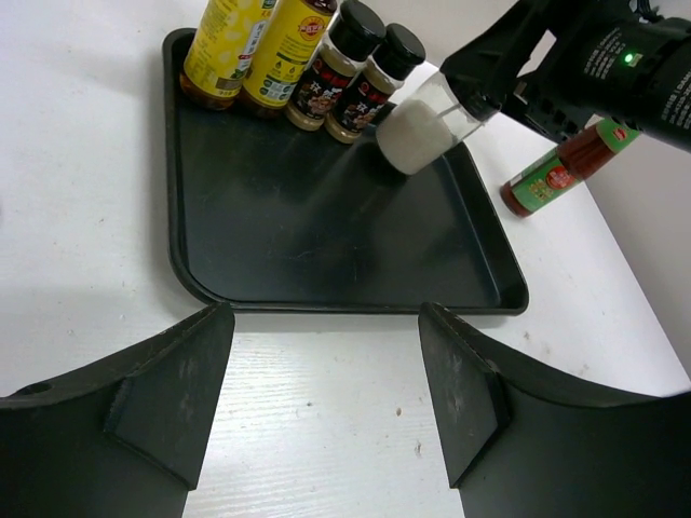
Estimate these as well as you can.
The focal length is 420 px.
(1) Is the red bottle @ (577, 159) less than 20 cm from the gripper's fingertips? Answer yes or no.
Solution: No
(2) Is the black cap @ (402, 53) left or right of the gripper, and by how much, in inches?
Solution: About 2.2 in right.
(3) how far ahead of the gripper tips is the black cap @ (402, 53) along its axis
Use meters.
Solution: Around 0.256 m to go.
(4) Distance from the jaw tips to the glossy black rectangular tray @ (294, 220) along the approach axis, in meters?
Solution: Roughly 0.148 m.
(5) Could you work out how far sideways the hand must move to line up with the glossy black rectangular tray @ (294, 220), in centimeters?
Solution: Something like 2.9 cm left.
